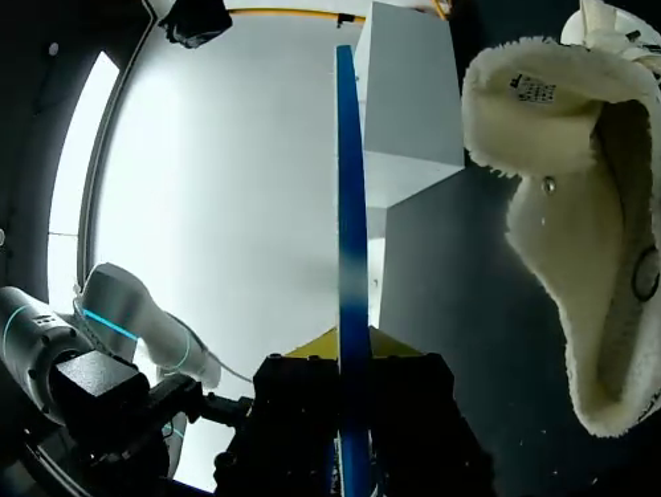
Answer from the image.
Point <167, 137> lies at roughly 1.47 m from the camera.
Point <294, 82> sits 1.52 m from the camera.
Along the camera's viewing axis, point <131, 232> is 1.45 m out.
